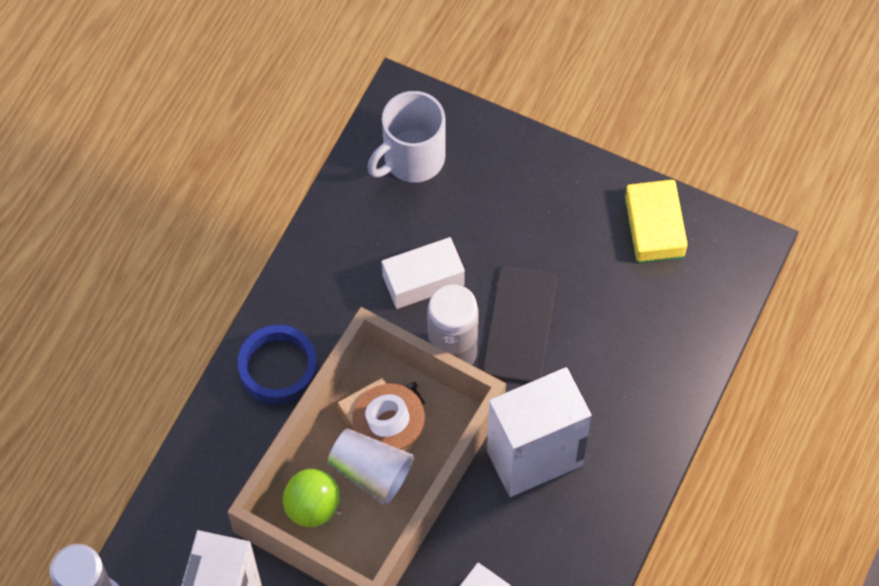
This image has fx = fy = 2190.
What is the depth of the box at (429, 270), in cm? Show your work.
Actual size ~ 9.4 cm
Opposite edges: (387, 285), (459, 260)
Size in the image = sqrt((459 - 387)**2 + (285 - 260)**2) = 76 px
Depth = focal length * actual size / size in the image = 2190 * 9.4 / 76 = 270.9 cm
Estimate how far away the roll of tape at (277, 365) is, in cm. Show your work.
Actual size ~ 10.0 cm
Opposite edges: (277, 325), (277, 404)
Size in the image = 404 - 325 = 79 px
Depth = focal length * actual size / size in the image = 2190 * 10.0 / 79 = 277.2 cm
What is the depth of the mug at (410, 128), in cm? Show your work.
Actual size ~ 11.4 cm
Opposite edges: (403, 180), (416, 92)
Size in the image = sqrt((416 - 403)**2 + (180 - 92)**2) = 89 px
Depth = focal length * actual size / size in the image = 2190 * 11.4 / 89 = 280.5 cm
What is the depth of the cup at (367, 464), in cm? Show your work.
Actual size ~ 5.7 cm
Opposite edges: (358, 484), (379, 441)
Size in the image = sqrt((379 - 358)**2 + (484 - 441)**2) = 48 px
Depth = focal length * actual size / size in the image = 2190 * 5.7 / 48 = 260.1 cm
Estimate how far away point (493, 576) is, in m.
2.547
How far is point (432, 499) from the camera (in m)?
2.535
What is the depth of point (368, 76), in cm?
380.8
